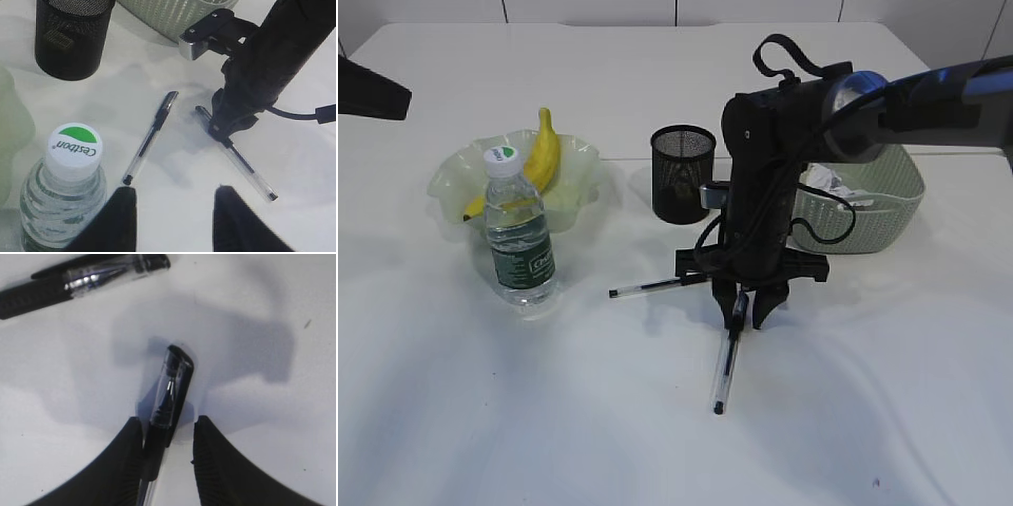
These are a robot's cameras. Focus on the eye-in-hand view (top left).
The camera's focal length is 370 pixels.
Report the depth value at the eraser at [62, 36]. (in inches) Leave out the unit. 15.9
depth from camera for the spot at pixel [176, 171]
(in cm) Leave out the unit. 43.9
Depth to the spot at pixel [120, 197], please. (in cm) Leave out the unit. 10.8
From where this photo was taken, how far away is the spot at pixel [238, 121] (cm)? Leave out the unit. 43.2
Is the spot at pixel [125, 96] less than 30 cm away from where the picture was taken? No.
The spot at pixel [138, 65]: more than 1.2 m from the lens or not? No.
